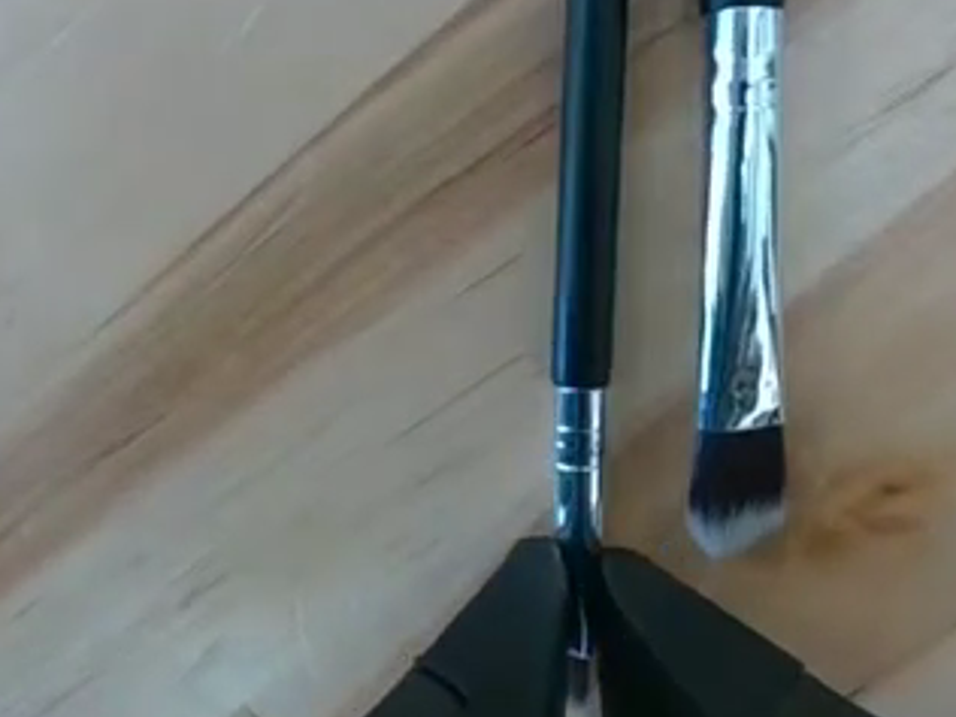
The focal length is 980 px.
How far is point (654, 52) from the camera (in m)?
0.085
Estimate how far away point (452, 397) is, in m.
0.096
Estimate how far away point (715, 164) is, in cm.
8.5
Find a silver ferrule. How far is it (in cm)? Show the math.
Location: (739, 376)
Edges: (741, 7), (741, 428)
Span in the image = 428 − 7 = 421 px
Actual span ≈ 3.6 cm
Distance = focal length × actual span / span in the image = 980 × 3.6 / 421 = 8.4 cm
